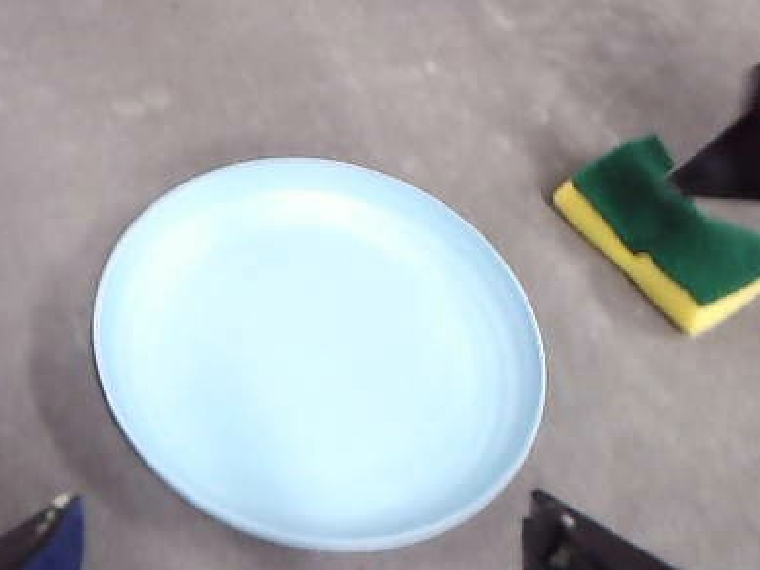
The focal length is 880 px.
**Question:** Is the cloth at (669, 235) on the left or right of the gripper as seen in the photo?
**Answer:** Looks like right.

**Question:** Measured only along the gripper's pointing direction, how far away from the fingertips is the plate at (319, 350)?
**Answer:** Approximately 267 mm.

